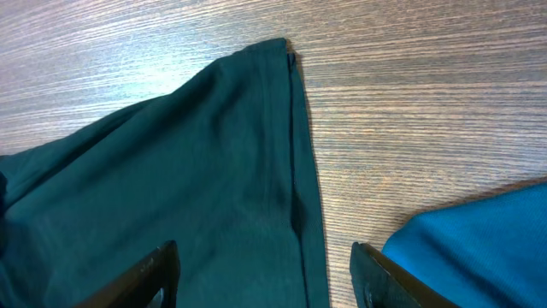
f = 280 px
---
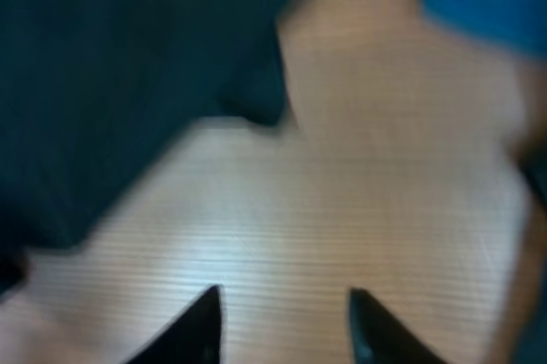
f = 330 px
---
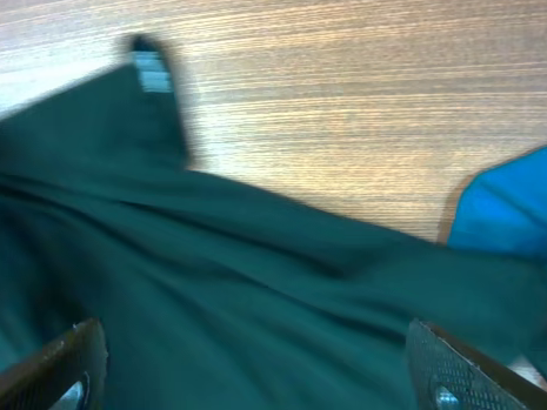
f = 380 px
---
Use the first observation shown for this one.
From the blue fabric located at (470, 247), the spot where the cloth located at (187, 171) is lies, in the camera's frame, 6.7 inches left, 1.4 inches up and 2.8 inches forward.
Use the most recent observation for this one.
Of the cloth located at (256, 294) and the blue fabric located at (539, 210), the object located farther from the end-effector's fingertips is the blue fabric.
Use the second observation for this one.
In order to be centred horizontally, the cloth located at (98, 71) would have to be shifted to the right.
